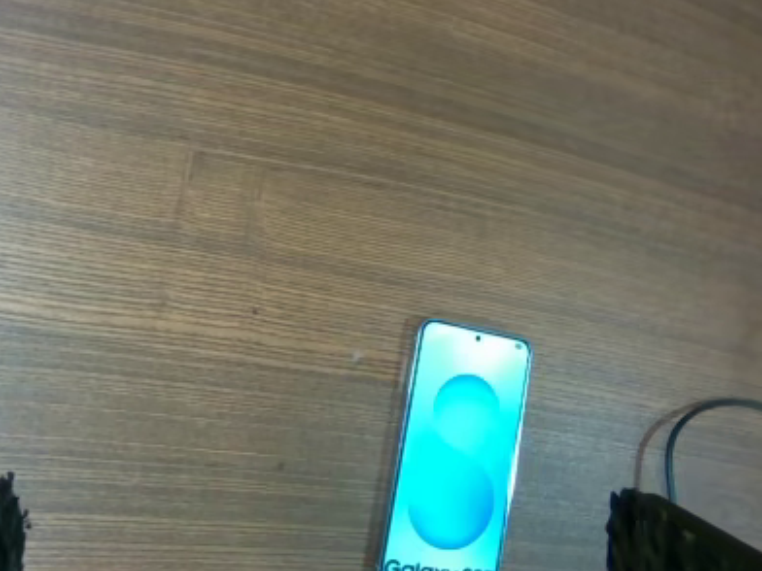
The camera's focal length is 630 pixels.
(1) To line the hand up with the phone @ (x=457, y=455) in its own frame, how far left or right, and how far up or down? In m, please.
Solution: It's 0.07 m to the right and 0.16 m down in the gripper's frame.
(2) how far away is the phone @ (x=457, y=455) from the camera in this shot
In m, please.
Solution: It's roughly 0.34 m from the lens.
